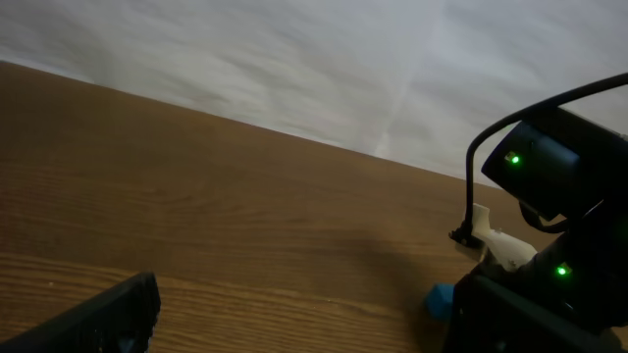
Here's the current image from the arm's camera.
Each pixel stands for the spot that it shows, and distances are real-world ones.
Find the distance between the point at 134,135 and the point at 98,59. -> 7.5 in
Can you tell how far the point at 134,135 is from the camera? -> 18.2 in
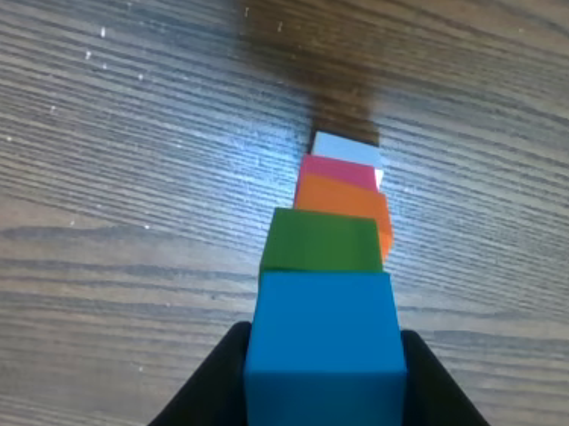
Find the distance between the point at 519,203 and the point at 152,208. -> 6.0 in
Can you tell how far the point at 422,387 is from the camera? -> 2.8 in
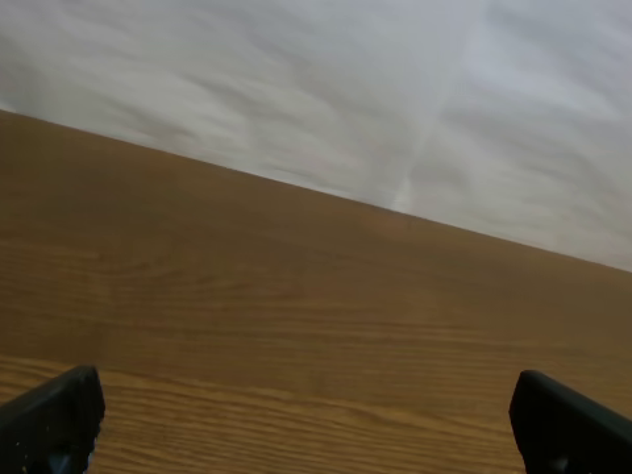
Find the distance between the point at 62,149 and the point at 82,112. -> 3.1 in
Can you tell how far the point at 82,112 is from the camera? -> 21.9 in
